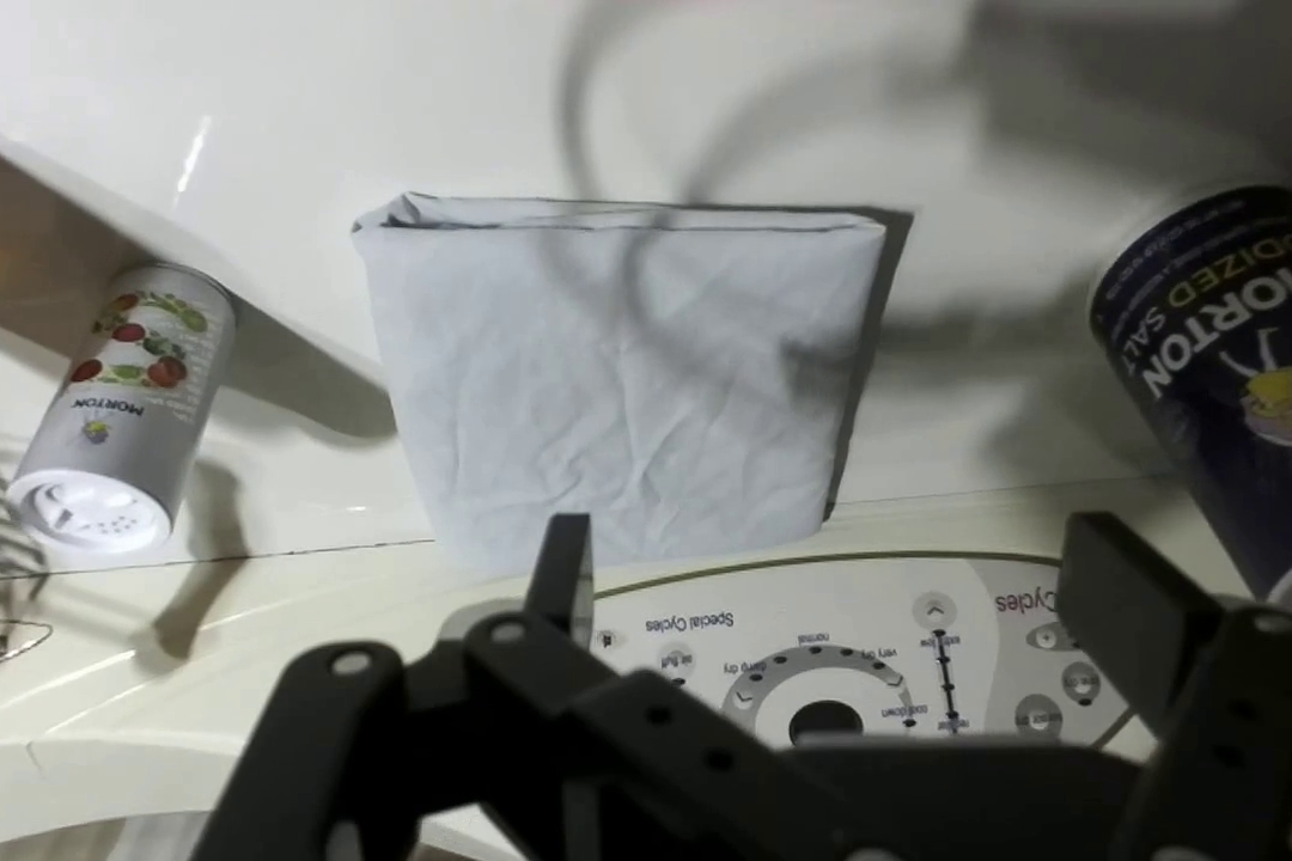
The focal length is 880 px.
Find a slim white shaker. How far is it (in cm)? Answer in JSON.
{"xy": [139, 389], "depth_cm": 25.6}
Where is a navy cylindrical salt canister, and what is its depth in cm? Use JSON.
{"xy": [1261, 396], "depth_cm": 26.9}
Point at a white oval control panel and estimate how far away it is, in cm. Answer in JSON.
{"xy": [840, 628], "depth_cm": 41.4}
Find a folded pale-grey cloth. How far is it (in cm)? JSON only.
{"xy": [627, 382], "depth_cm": 31.6}
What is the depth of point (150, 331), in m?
0.270
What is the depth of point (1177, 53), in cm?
26.9
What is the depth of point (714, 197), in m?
0.294
